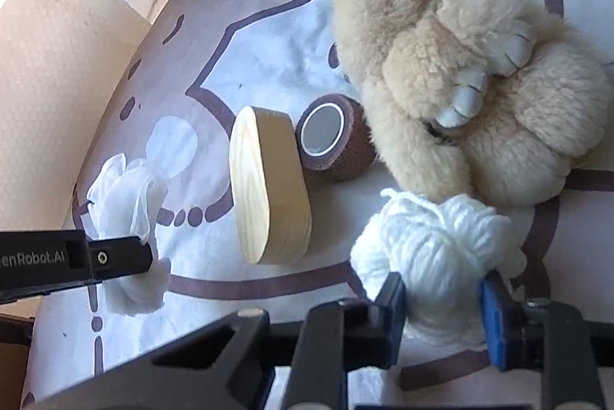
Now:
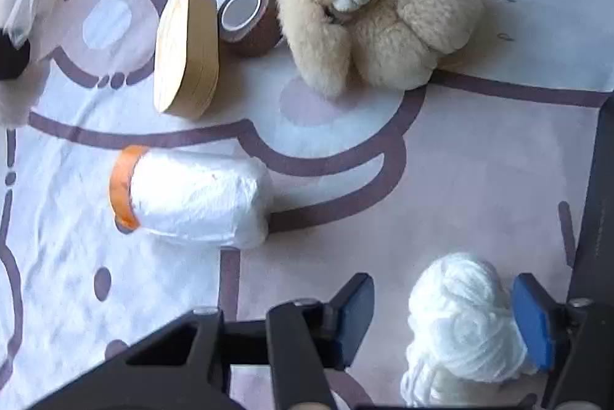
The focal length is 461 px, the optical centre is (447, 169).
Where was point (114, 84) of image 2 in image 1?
[193, 221]
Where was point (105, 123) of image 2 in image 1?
[190, 268]
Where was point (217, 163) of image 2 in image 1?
hidden
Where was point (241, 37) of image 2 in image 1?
[329, 164]
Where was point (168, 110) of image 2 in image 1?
[261, 261]
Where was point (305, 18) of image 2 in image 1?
[407, 143]
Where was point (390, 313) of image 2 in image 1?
out of view
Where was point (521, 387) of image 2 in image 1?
out of view
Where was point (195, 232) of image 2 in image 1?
out of view
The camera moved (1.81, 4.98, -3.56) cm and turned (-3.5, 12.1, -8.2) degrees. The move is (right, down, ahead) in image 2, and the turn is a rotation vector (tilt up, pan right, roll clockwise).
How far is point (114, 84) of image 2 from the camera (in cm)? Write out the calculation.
Match in image 1: (193, 221)
Lens distortion: too large to triangulate
Depth: about 25.2 cm
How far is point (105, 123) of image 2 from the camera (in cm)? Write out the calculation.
Match in image 1: (190, 268)
Lens distortion: too large to triangulate
Depth: about 24.2 cm
